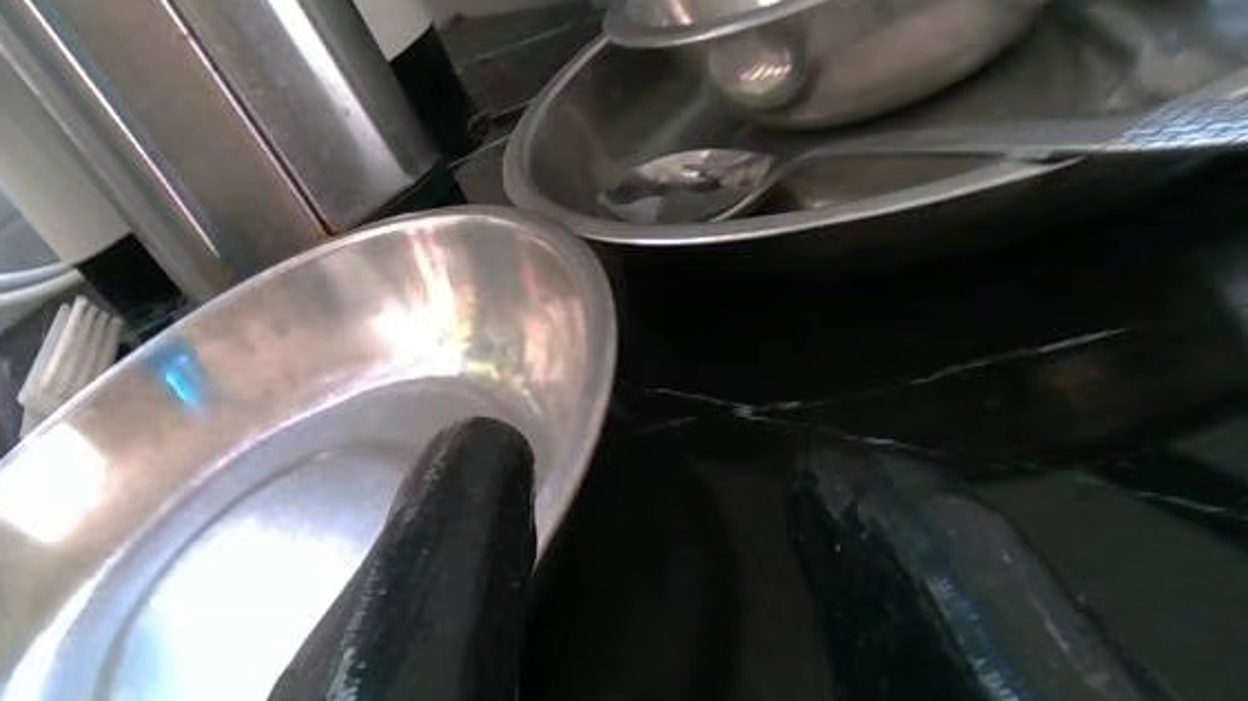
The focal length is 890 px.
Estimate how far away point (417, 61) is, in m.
0.42
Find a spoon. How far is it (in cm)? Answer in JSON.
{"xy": [688, 185], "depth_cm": 21.7}
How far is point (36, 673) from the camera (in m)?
0.21
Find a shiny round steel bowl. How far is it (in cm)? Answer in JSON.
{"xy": [827, 14], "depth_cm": 18.5}
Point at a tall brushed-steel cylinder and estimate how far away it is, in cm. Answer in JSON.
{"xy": [191, 36], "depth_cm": 27.2}
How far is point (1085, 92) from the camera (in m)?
0.19
